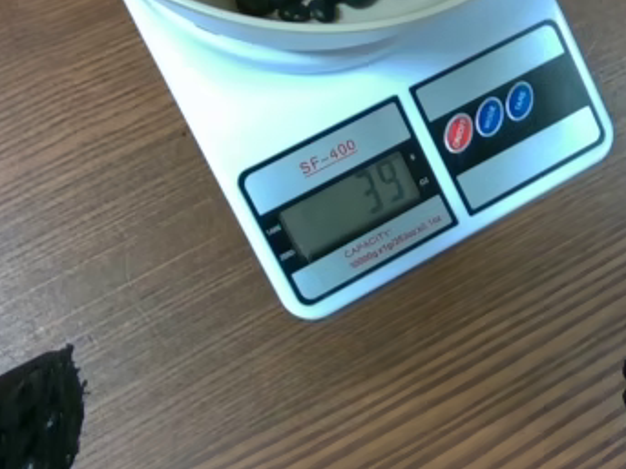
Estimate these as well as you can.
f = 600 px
Tell me the width of the grey display in the real world. (in mm) Number only.

21

The length of the grey display is what, in mm? Number only.

50

From the scale at column 375, row 157, how far is the grey display at column 375, row 194, in mm? Number only.

14

